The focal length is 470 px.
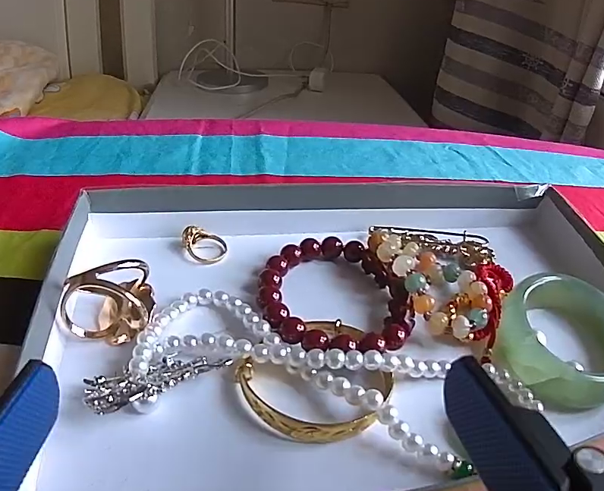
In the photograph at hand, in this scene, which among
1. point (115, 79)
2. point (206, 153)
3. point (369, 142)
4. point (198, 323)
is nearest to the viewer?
point (198, 323)

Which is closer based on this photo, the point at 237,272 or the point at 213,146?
the point at 237,272

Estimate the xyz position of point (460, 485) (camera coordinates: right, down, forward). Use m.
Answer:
(0.048, 0.070, 0.120)

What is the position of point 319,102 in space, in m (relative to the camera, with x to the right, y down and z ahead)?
(0.036, -0.261, 0.833)

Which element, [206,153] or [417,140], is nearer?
[206,153]

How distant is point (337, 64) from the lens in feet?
3.339

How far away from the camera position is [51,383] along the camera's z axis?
10.0 centimetres

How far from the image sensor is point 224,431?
0.157 m

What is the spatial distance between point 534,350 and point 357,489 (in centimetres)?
9.5

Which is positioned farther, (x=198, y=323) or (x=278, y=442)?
(x=198, y=323)

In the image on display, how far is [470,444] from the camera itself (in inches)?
3.77

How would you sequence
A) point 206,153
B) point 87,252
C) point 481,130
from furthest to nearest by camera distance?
point 481,130 → point 206,153 → point 87,252

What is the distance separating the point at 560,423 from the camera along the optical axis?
16.8 cm

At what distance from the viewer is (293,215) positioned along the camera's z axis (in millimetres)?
254

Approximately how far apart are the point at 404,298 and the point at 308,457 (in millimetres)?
84

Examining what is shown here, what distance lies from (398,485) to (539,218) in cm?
20.6

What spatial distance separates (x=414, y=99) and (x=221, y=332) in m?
1.025

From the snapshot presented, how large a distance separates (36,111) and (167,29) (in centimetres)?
34.7

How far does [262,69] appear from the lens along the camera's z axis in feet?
3.257

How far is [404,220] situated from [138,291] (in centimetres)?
15.4

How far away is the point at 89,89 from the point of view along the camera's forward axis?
828 millimetres

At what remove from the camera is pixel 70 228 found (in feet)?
0.656

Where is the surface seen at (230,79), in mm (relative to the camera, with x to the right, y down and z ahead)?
(-140, -335, 894)
